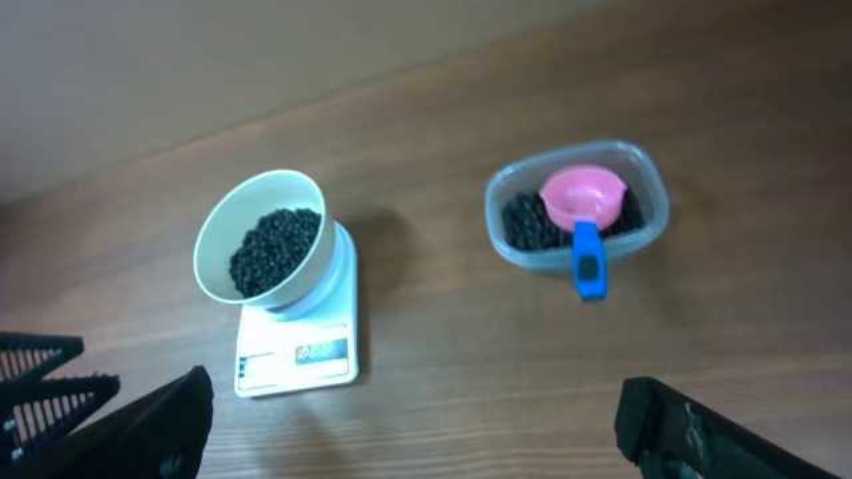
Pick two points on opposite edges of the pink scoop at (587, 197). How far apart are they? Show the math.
Physical size ≈ 7.3 cm
Endpoints: (544, 199), (622, 196)
Size in pixels = sqrt((622 - 544)^2 + (199 - 196)^2) = 78 px
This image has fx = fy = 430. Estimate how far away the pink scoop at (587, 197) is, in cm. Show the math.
Distance from the camera = focal length * physical size / size in pixels = 430 * 7.3 / 78 = 40.2 cm
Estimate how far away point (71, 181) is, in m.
0.859
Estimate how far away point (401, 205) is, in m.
0.563
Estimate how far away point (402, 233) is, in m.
0.541
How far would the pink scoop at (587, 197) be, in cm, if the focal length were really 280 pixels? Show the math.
Distance from the camera = focal length * physical size / size in pixels = 280 * 7.3 / 78 = 26.2 cm
